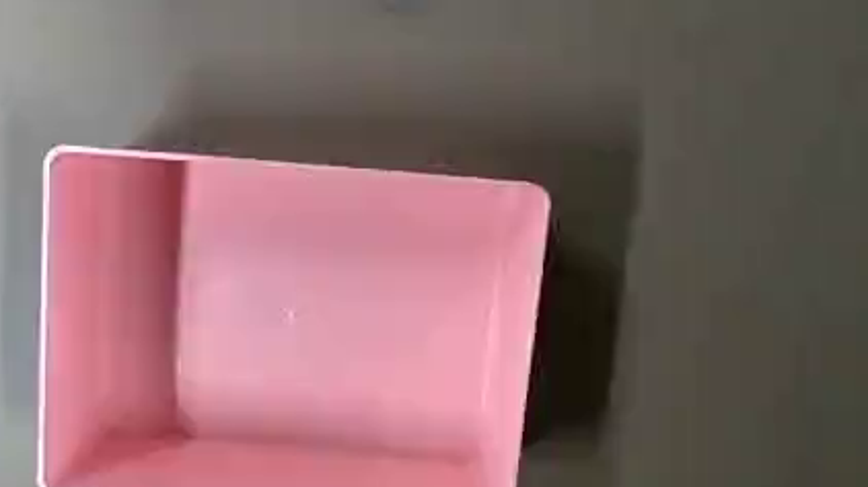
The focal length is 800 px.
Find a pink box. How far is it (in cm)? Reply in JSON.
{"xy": [286, 342], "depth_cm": 61.5}
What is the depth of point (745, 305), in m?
0.595
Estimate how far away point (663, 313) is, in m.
0.599
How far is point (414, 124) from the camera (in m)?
0.588
